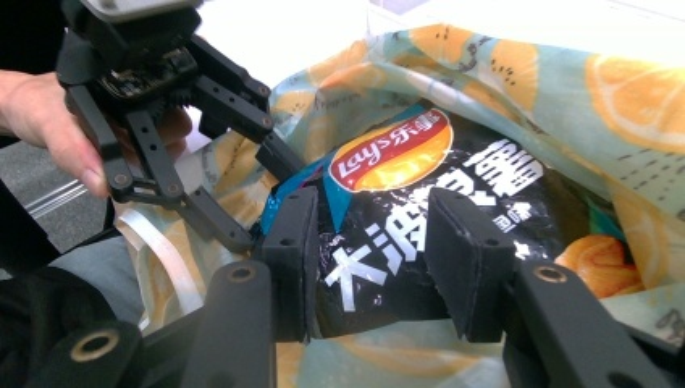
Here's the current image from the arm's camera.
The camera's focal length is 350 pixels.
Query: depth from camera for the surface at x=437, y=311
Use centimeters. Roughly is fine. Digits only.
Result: 11
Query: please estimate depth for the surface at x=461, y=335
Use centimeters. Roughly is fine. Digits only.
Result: 8
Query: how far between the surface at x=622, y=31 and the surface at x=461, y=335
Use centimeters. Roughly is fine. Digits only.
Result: 35
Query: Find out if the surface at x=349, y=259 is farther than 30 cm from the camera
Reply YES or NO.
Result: NO
